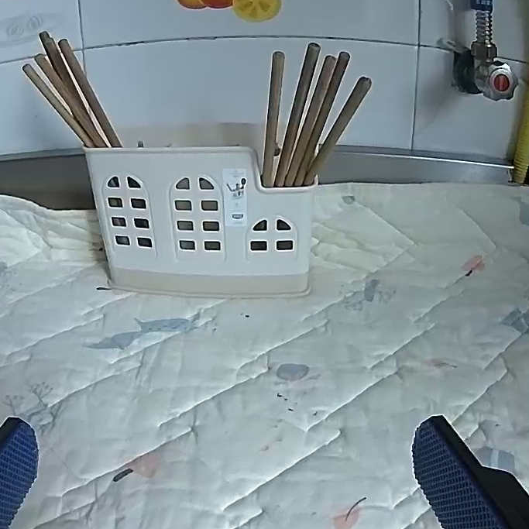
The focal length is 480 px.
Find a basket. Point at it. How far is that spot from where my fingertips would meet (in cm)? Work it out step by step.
Where the fingertips would meet: pixel (225, 420), depth ~ 12.9 cm
Basket: pixel (186, 218), depth ~ 39.6 cm
Ahead = object depth - fingertip depth = 39.6 - 12.9 = 26.7 cm
Right of the fingertips ~ -3.1 cm
Down from the fingertips ~ -9.5 cm
Distance = sqrt(ahead**2 + right**2 + down**2) = sqrt(26.7**2 + (-3.1)**2 + (-9.5)**2) = 28.5 cm
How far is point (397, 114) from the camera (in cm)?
42.5
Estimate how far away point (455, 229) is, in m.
0.44
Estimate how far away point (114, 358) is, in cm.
36.2
